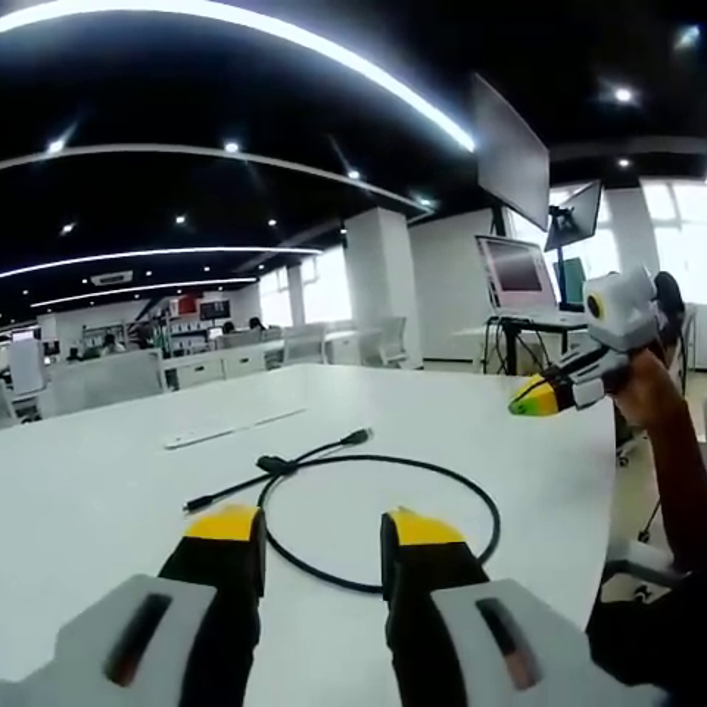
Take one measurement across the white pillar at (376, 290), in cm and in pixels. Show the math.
True span ≈ 108.9 cm
Endpoints: (351, 294), (414, 285)
Span in pixels = sqrt((414 - 351)^2 + (294 - 285)^2) = 64 px
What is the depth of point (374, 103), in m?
2.343
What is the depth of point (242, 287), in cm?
697.4
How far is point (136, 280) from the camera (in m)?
6.180
